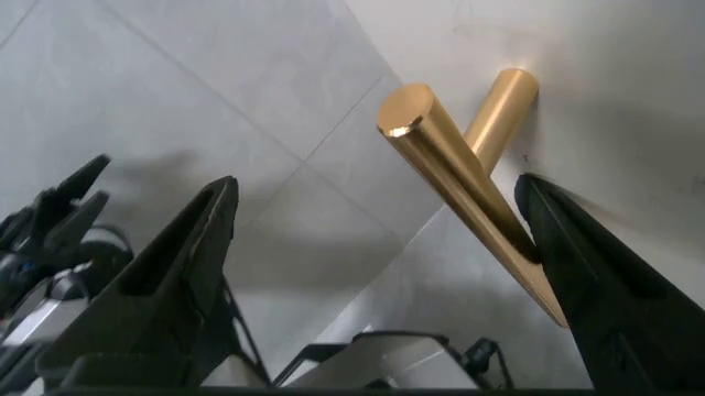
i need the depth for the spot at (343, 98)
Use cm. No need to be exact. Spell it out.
sixty-three centimetres
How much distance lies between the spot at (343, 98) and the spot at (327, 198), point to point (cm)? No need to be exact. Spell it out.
twenty-one centimetres
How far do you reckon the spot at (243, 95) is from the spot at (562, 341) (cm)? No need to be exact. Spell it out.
seventy centimetres
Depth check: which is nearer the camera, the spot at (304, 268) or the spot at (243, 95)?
the spot at (243, 95)
